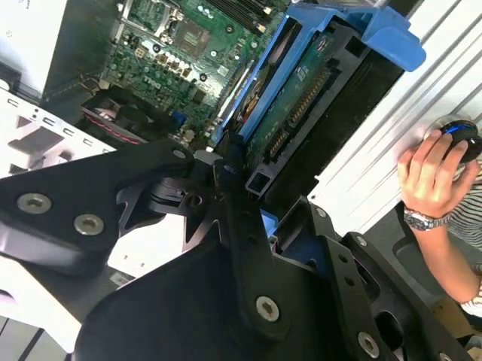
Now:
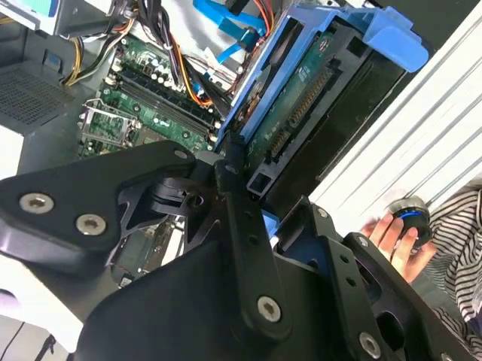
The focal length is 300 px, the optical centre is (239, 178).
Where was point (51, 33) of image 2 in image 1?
out of view
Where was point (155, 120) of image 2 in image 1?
[199, 8]
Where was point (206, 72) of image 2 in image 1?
out of view
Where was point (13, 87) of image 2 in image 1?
out of view
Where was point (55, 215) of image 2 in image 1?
on the gripper
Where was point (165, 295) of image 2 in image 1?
on the gripper
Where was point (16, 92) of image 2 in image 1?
out of view
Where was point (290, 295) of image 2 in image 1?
on the gripper
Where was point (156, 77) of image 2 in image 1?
out of view
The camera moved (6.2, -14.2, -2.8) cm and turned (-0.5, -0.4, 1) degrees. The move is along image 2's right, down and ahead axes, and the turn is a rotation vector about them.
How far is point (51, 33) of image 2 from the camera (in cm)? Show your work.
Same point in image 1: out of view, so can't triangulate
Depth ≈ 22.8 cm
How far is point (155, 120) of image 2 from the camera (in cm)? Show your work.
Same point in image 1: (199, 8)
Lens distortion: small
With the camera's turn undone = (199, 8) rotated by (0.5, 0.4, -1) degrees = (198, 5)
Disparity in y = 5 - 120 = -115 px
Pixels from centre = 5 - 178 = -173 px
Depth = (focal length * move down - pixels from centre * move ahead) / disparity = (300 * (-14.2) - (-173) * (-2.8)) / (-115) = (-4260 - 484.4) / (-115) = -4744.4 / (-115) = 41.3 cm
